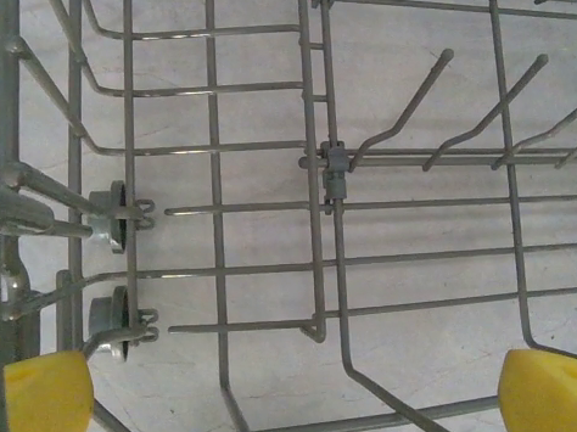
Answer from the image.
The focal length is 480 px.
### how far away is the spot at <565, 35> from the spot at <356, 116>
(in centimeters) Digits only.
17.5

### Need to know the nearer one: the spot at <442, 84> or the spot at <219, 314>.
spot at <219, 314>

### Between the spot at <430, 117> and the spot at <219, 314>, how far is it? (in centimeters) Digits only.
17.8

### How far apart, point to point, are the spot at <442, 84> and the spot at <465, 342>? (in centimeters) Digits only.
16.4

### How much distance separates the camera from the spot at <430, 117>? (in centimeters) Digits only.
30.2

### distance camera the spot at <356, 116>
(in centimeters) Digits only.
29.1

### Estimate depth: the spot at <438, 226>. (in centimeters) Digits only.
29.8

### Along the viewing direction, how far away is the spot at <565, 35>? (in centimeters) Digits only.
33.2

